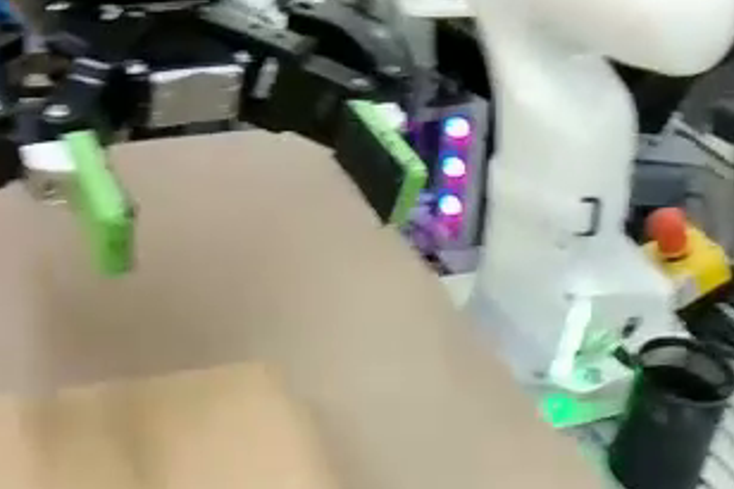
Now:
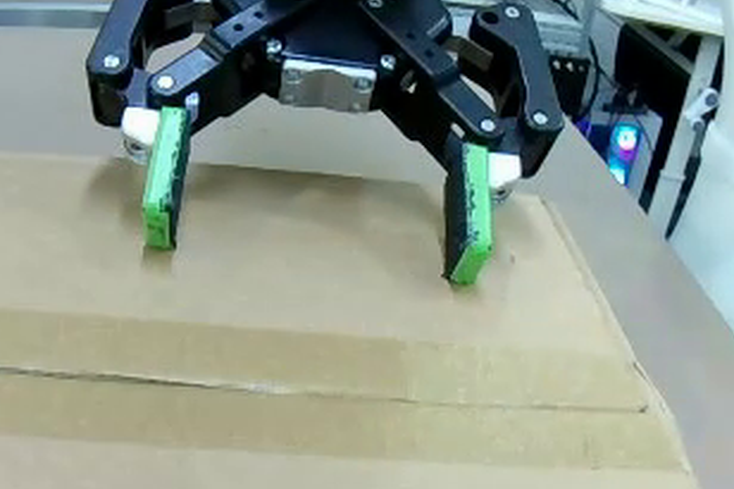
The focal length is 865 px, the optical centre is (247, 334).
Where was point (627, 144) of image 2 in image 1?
[460, 133]
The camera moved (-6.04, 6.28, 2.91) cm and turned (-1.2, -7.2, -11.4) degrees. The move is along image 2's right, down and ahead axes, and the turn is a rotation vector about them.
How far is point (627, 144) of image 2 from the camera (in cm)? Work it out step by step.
In image 1: (460, 133)
Lens distortion: too large to triangulate
Estimated depth ~ 193.5 cm
